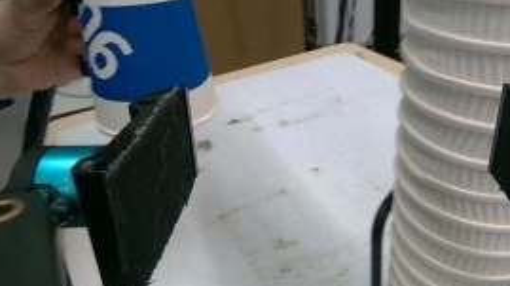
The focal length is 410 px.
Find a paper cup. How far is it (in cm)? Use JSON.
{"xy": [146, 59], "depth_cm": 22.4}
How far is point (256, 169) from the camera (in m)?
0.483
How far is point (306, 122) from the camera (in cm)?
57.3
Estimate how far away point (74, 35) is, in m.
0.314
